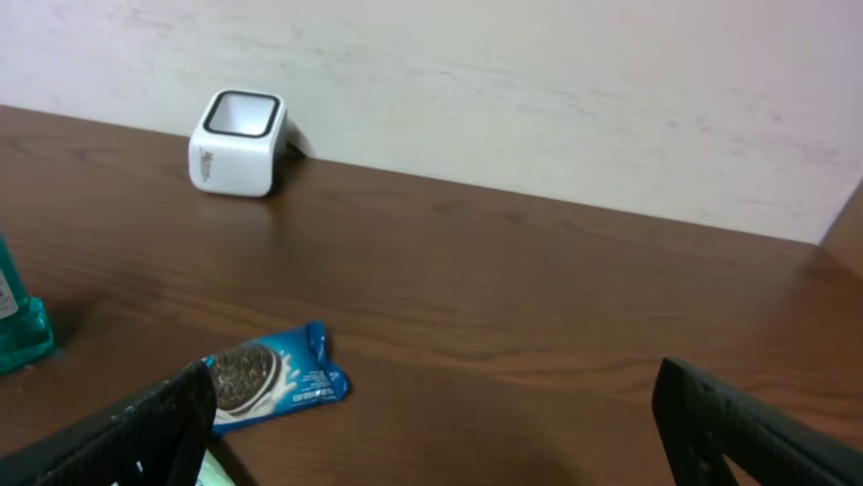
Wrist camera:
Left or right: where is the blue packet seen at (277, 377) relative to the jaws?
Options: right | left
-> left
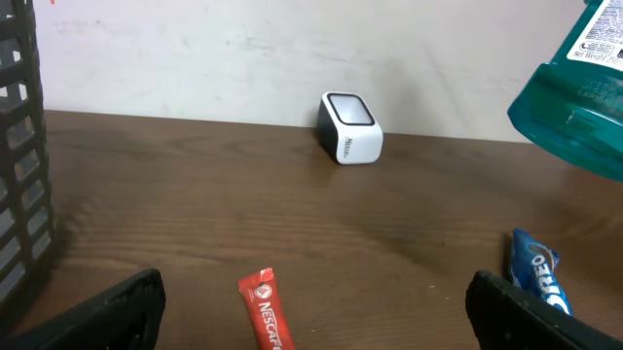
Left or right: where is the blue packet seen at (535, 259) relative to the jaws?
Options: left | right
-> right
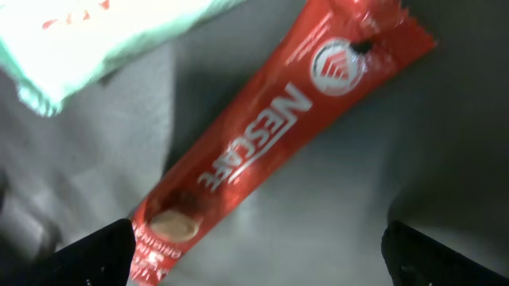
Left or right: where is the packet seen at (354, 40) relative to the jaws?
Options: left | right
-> right
